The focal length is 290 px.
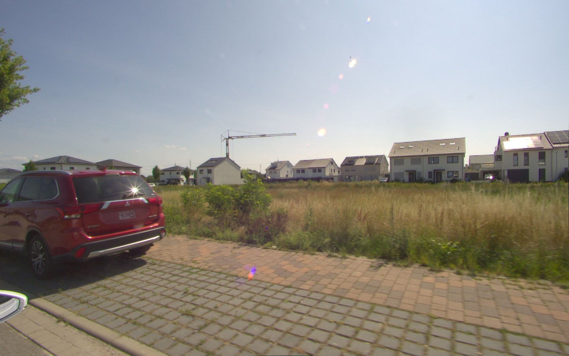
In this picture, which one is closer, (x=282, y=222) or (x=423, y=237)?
(x=423, y=237)

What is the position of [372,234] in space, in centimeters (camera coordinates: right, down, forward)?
(187, 104, 621)

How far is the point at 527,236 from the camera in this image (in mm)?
5041

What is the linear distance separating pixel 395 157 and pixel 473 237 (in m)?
62.3

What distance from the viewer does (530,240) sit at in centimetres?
477

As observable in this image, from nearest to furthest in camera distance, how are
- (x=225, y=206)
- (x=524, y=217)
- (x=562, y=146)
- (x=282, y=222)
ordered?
1. (x=524, y=217)
2. (x=282, y=222)
3. (x=225, y=206)
4. (x=562, y=146)

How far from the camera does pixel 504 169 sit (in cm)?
5472

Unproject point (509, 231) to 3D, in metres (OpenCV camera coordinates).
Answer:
(3.72, 0.77, 4.82)

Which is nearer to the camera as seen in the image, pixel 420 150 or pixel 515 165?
pixel 515 165

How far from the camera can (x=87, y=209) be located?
4.30 meters

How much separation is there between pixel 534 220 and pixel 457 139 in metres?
66.3

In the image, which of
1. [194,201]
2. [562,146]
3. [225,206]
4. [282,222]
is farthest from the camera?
[562,146]

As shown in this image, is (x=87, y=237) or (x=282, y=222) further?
(x=282, y=222)

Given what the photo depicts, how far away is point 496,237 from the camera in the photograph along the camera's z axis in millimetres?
4425

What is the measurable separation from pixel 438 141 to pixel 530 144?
15.7 metres

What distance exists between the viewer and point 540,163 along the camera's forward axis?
2007 inches

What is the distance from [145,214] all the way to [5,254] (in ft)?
12.1

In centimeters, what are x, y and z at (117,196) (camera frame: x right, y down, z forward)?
(-316, 24, 551)

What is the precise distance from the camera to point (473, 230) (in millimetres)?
5003

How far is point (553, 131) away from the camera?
54225 millimetres

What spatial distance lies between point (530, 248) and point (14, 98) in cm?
1285

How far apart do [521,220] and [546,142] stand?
63.8m

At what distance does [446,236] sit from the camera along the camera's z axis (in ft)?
18.0
